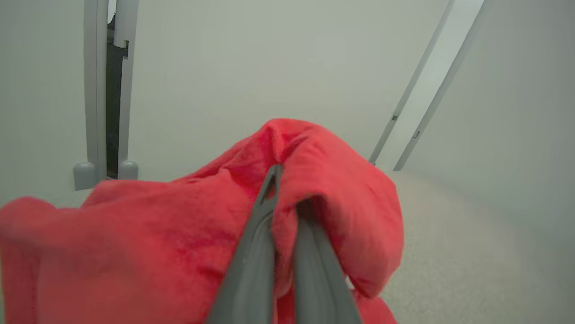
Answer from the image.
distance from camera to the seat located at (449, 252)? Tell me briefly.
Around 345 mm.
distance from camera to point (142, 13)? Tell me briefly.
Around 391 mm.
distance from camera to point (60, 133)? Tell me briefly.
Around 409 mm.
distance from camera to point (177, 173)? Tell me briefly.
Around 601 mm.
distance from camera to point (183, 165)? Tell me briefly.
Around 598 mm.
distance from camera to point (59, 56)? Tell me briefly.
Around 353 mm.
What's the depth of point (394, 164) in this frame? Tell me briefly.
1176 mm.
